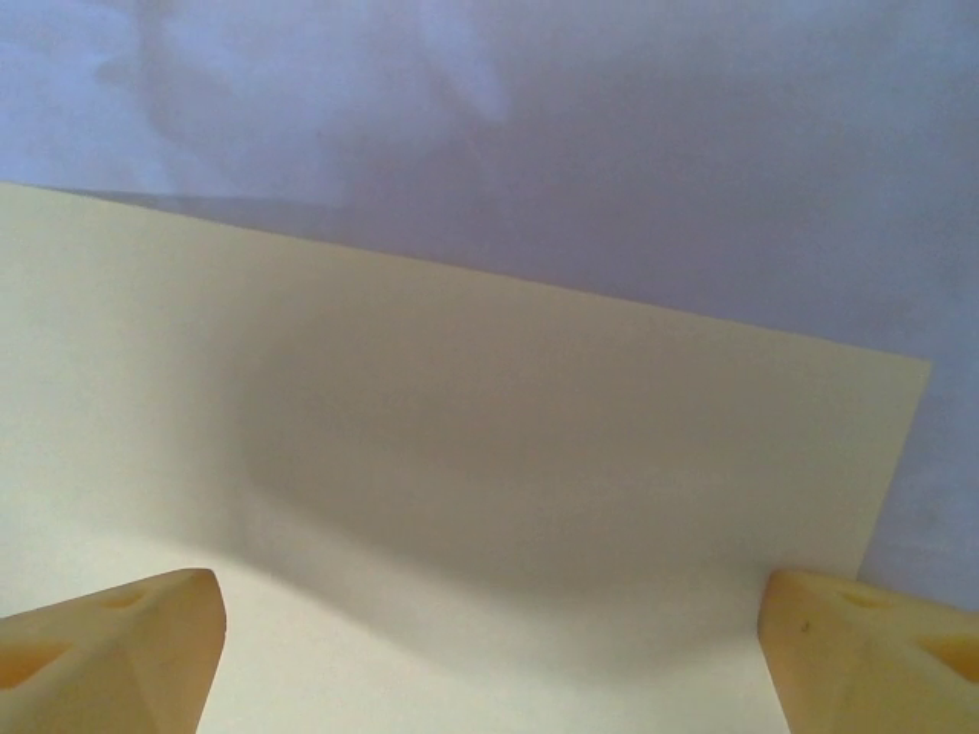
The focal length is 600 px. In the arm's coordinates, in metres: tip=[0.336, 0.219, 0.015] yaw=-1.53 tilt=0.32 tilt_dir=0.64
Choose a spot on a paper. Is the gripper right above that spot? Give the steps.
Paper: pixel (545, 485)
Going straight down, the gripper lands at: (500, 580)
Gap right in the picture ≈ 0.008 m
Gap up in the picture ≈ 0.018 m
Picture right, in the arm's axes = (cos(yaw), sin(yaw)) = (cos(-1.53), sin(-1.53)) = (0.041, -0.999)
Picture up, in the arm's axes = (-sin(yaw), cos(yaw)) = (0.999, 0.041)
Move = gap right × picture right + gap up × picture up = 0.008 × (0.041, -0.999) + 0.018 × (0.999, 0.041) = (0.018, -0.007) m
New position = tip + move = (0.336, 0.219) + (0.018, -0.007) = (0.354, 0.212) m
Length of the move = √(0.018² + (-0.007)²) = 0.019 m
Lined up (within 0.02 m)? 0.019 < 0.02, so yes
